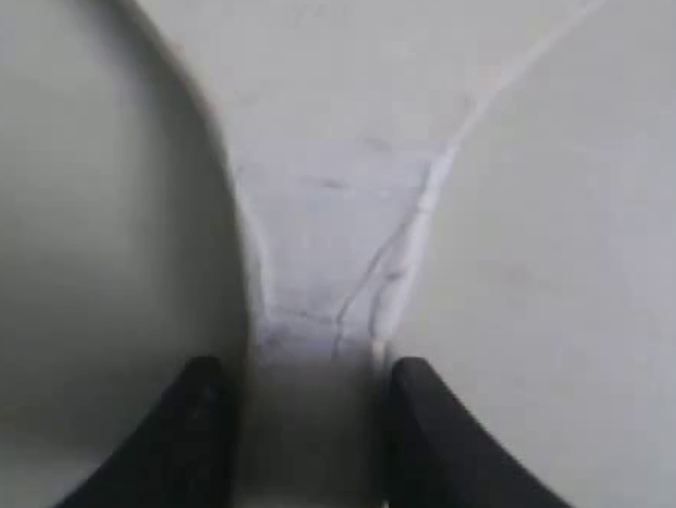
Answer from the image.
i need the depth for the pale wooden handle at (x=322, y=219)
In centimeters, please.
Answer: approx. 10.7 centimeters
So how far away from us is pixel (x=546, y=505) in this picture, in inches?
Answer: approx. 3.2 inches
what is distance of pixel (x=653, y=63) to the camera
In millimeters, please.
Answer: approx. 118 millimeters
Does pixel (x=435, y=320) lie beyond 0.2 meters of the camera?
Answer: no
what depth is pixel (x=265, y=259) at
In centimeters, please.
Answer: approx. 10.6 centimeters
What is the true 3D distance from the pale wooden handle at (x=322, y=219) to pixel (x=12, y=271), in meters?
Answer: approx. 0.050 meters
